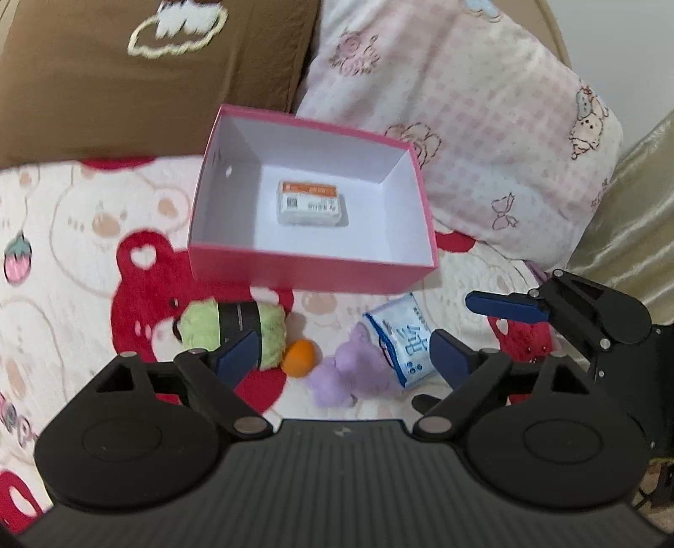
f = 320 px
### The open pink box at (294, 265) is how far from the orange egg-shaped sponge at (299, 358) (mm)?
106 millimeters

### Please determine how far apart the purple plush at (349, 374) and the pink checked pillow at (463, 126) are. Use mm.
401 millimeters

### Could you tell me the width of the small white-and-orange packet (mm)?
61 millimeters

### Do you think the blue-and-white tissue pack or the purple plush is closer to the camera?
The purple plush

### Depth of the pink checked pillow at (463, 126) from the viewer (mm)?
438 millimeters

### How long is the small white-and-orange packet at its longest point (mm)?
90 millimeters

